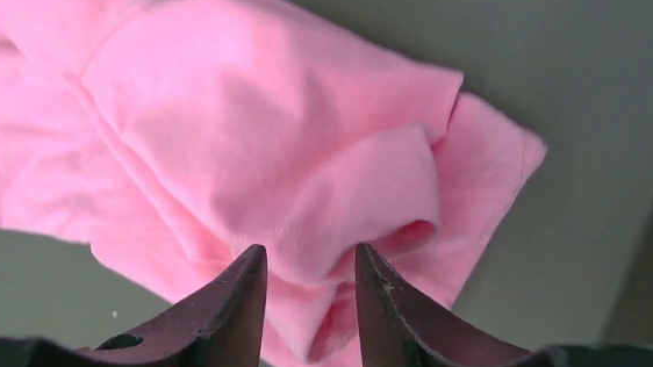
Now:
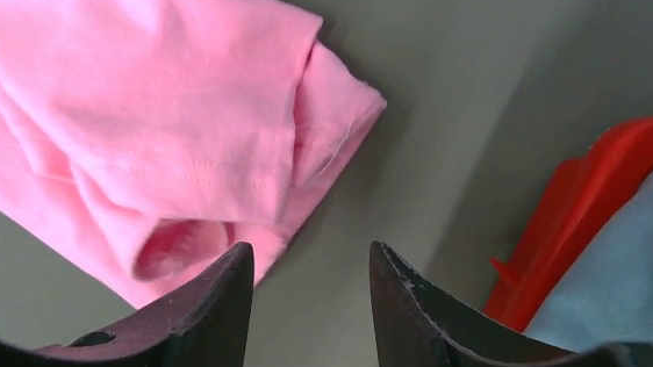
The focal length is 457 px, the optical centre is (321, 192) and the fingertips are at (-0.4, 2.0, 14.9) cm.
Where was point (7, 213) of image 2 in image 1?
[166, 297]
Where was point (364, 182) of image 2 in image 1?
[529, 231]
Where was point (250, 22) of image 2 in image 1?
[390, 88]
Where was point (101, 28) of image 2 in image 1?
[248, 118]
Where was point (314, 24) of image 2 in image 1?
[455, 80]
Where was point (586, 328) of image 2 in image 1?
out of view
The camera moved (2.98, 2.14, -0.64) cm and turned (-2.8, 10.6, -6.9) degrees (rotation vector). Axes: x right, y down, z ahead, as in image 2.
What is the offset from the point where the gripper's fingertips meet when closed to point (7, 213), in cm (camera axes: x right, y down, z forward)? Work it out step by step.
In image 1: (166, 297)
Lens distortion: too large to triangulate
Estimated depth ~ 22.9 cm
Right of the camera ~ -16.0 cm
Down from the camera ~ 1.1 cm
Offset = (right, down, depth) - fingertips = (-16.0, 1.1, 22.9) - (-0.4, 2.0, 14.9) = (-15.6, -0.9, 8.0) cm
Between the fingers? no
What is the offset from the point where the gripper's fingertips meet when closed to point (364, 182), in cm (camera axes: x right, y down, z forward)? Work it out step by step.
In image 1: (529, 231)
Lens distortion: small
Corrected for the turn = (529, 231) rotated by (2.8, -10.6, 6.9) degrees = (429, 225)
Disparity in x = 429 - 364 = 65 px
Pixels from centre = 429 - 321 = 108 px
Depth = (focal length * move right - pixels from centre * move ahead) / disparity = (457 * 2.98 - 108 * (-0.64)) / 65 = (1361.86 - (-69.12)) / 65 = 1430.98 / 65 = 22.0 cm
Right of the camera = (x - centre x) * depth / focal length = (364 - 321) * 22.0 / 457 = 2.1 cm
Down from the camera = (y - centre y) * depth / focal length = (182 - 192) * 22.0 / 457 = -0.5 cm
Offset = (right, down, depth) - fingertips = (2.1, -0.5, 22.0) - (-0.4, 2.0, 14.9) = (2.5, -2.5, 7.1) cm
Between the fingers? no
